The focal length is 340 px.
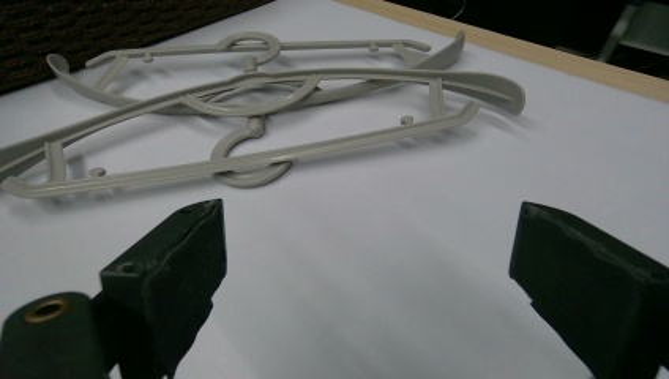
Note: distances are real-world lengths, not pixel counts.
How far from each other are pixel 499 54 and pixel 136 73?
390 mm

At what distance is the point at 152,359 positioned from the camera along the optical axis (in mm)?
63

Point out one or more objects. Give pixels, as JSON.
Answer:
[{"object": "hangers", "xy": [316, 78]}]

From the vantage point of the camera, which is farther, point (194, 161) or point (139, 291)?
point (194, 161)

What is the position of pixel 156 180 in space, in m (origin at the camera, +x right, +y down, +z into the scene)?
(-0.127, -0.006, 0.246)

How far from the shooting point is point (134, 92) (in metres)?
0.342

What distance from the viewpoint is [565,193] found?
0.232 metres

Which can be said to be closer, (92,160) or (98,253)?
(98,253)

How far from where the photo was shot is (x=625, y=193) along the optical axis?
9.06 inches

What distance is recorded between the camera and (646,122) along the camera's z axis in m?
0.280

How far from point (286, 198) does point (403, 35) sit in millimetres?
274

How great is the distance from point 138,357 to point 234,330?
0.125 meters

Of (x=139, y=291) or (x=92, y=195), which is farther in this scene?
(x=92, y=195)

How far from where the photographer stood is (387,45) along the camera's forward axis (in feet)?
1.199

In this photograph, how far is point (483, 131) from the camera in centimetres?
28.0

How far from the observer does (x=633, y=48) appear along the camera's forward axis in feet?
4.285

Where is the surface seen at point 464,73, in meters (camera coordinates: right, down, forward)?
(0.110, -0.098, 0.288)

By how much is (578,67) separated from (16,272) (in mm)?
537
